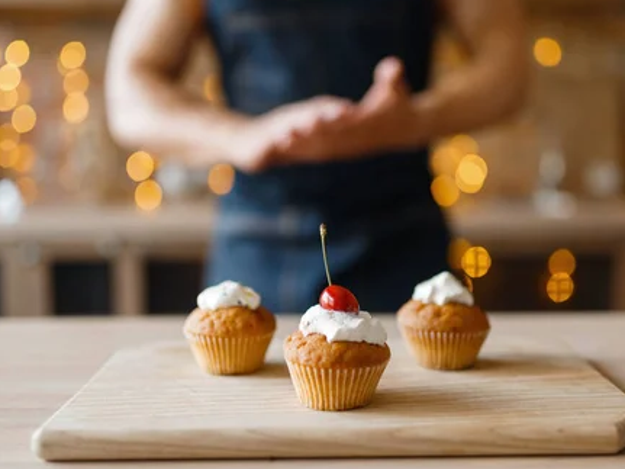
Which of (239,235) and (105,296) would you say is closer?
(239,235)

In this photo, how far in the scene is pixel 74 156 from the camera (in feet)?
9.30

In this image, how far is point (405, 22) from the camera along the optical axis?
1382mm

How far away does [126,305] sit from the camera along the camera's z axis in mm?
2428

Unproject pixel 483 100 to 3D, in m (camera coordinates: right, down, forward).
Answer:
(0.25, -0.19, 1.31)

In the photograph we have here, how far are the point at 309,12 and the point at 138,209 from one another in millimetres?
1370

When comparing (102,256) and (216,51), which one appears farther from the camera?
(102,256)

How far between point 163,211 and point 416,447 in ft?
6.48

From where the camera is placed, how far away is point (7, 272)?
2.42 meters

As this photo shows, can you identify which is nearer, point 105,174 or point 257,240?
point 257,240

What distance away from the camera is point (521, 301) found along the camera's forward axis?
2.46 metres

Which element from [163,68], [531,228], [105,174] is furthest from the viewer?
[105,174]

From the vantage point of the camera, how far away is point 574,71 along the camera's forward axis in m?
2.88

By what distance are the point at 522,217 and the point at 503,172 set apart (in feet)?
1.76

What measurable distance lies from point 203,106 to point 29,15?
182 cm

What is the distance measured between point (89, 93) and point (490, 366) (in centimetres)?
228

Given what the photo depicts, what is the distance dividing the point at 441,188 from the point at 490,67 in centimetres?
154

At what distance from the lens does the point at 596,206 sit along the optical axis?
262cm

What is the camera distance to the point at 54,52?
9.64 ft

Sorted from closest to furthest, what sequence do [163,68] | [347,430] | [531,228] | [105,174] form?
[347,430] → [163,68] → [531,228] → [105,174]

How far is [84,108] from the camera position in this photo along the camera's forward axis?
9.66 feet

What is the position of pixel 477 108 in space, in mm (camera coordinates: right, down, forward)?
(241, -184, 1310)

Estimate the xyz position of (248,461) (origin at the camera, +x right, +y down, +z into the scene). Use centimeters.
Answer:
(-5, 18, 71)
